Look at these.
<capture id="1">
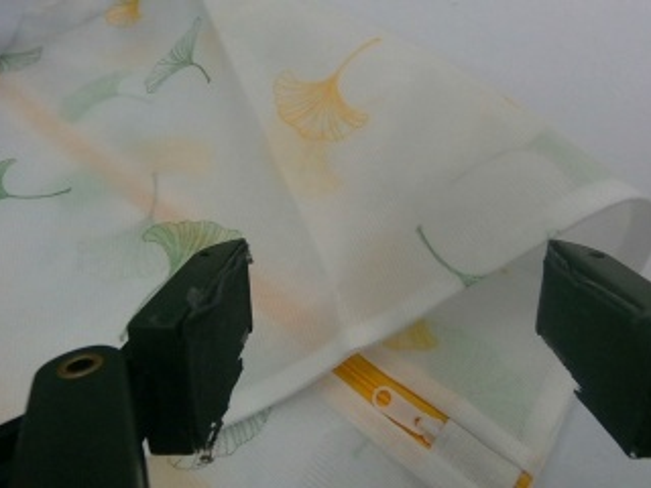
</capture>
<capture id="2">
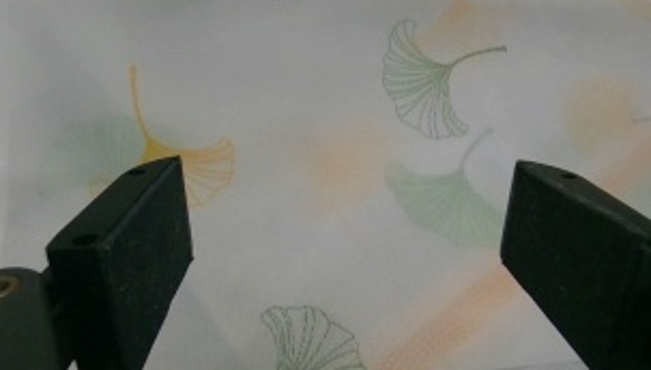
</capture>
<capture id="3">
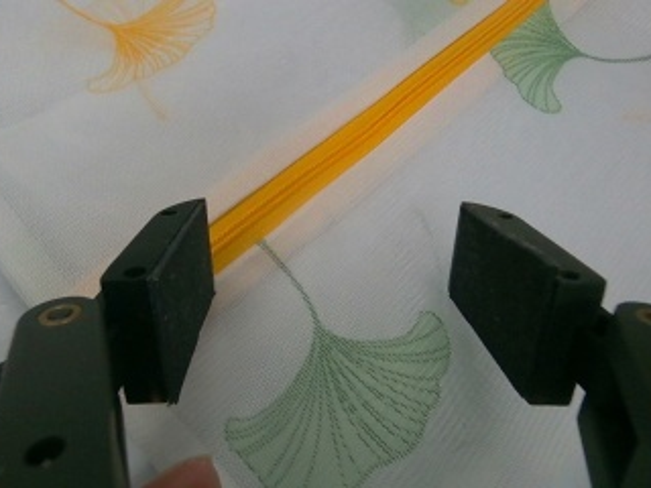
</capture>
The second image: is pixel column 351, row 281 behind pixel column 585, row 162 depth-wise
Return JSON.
{"answer": false}

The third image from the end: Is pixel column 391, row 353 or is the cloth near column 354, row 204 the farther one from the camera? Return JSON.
{"answer": "cloth near column 354, row 204"}

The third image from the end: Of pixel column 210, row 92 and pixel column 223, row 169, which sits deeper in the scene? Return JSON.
{"answer": "pixel column 210, row 92"}

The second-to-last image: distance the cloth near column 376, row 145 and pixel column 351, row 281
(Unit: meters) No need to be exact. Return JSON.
{"answer_m": 0.06}

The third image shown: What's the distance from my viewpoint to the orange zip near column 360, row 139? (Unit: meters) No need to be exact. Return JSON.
{"answer_m": 0.13}

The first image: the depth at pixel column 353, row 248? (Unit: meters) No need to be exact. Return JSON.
{"answer_m": 0.17}

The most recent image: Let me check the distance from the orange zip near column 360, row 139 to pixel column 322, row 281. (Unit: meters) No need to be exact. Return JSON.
{"answer_m": 0.05}

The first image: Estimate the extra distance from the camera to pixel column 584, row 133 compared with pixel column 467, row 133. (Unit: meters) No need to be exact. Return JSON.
{"answer_m": 0.06}

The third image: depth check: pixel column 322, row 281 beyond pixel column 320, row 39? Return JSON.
{"answer": false}

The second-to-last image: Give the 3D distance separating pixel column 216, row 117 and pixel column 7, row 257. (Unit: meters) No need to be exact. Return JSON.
{"answer_m": 0.09}

